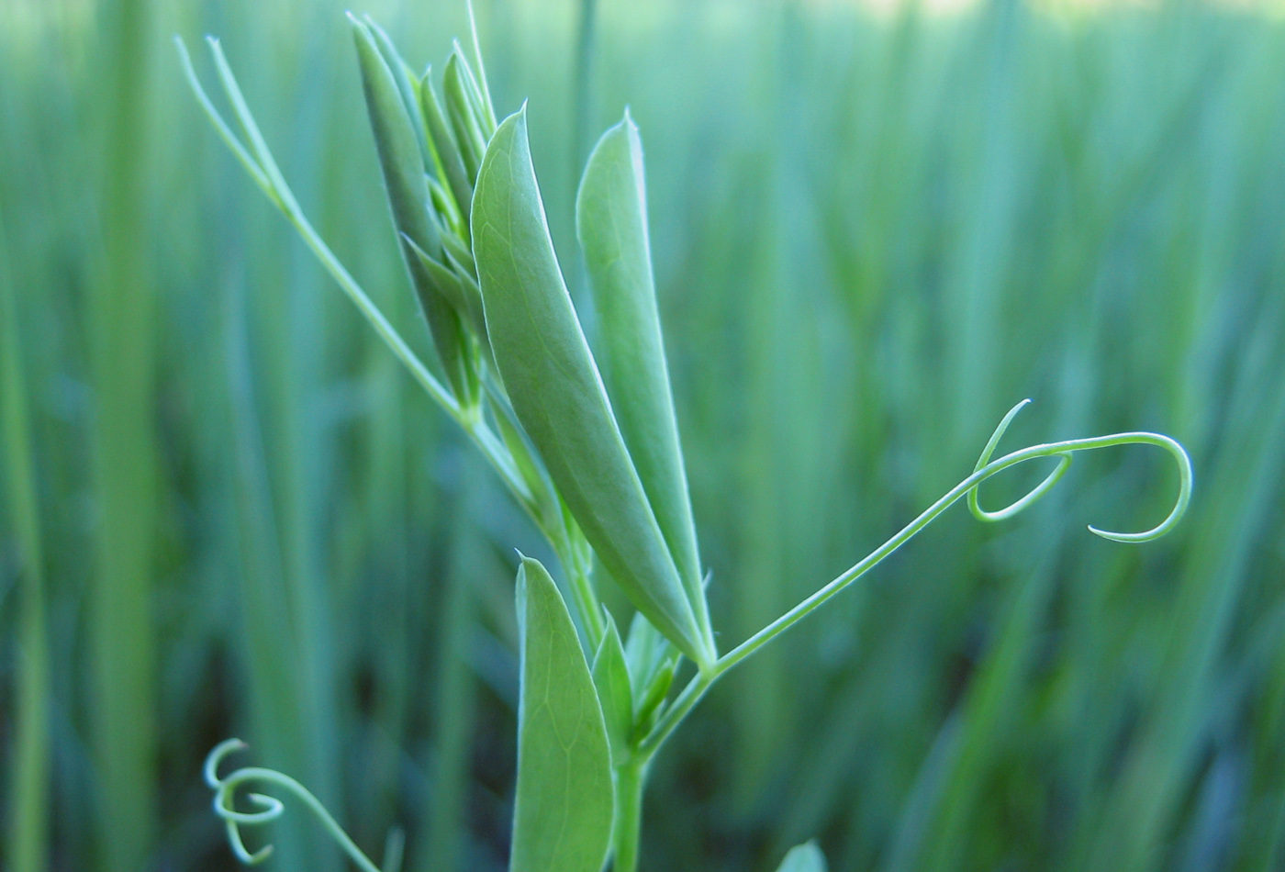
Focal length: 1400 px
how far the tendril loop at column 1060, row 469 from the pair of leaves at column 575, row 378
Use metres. I'd say 0.037 m.
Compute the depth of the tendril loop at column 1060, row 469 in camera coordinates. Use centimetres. Estimated at 10.3 cm.
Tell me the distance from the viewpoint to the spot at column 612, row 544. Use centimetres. Close to 10.5 cm.
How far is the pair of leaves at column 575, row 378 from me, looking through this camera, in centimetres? I'd estimate 10.0 cm.
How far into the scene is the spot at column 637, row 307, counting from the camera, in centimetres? Its depth is about 11.0 cm.
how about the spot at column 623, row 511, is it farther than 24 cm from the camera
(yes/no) no
